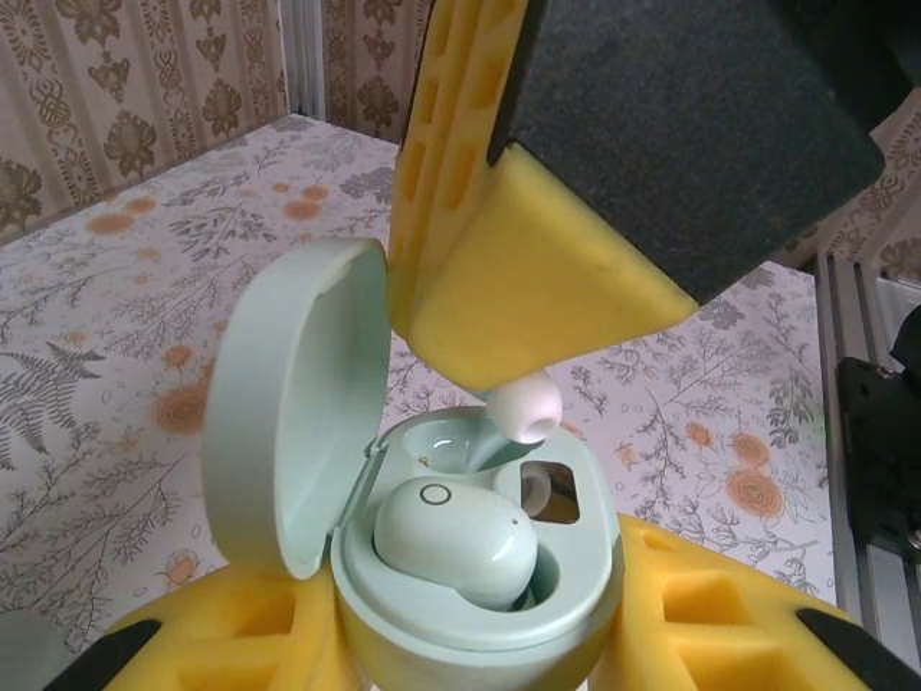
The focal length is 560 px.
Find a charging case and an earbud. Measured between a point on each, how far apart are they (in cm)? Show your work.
Charging case: at (302, 471), depth ≈ 7.8 cm
Earbud: at (458, 536), depth ≈ 6.7 cm
Difference in the image plane ≈ 2.2 cm
Depth difference = 7.8 - 6.7 = 1.1 cm
Distance = sqrt(difference in the image plane^2 + depth difference^2) = sqrt(2.2^2 + 1.1^2) = 2.5 cm
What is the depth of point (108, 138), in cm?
59.2
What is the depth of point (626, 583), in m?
0.07
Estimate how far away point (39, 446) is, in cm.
35.2
